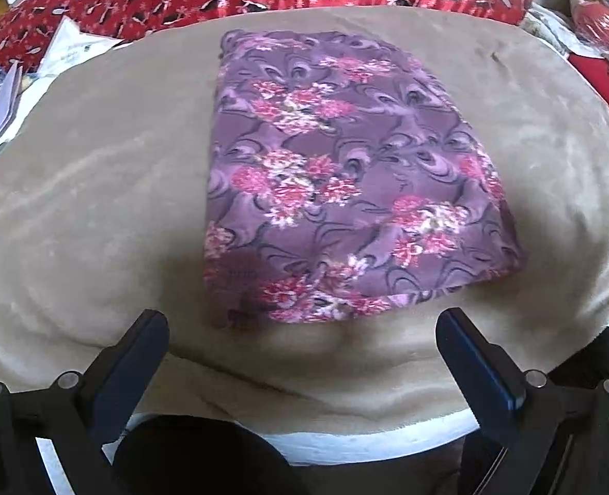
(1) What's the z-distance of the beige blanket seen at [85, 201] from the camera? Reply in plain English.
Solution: It's about 23 centimeters away.
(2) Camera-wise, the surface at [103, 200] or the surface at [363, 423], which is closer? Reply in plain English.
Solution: The surface at [363, 423] is closer.
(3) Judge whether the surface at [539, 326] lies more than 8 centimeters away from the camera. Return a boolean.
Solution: True
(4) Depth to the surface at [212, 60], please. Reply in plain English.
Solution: I'd say 31 centimeters.
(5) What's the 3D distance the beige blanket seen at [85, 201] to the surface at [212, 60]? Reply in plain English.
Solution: Roughly 21 centimeters in a straight line.
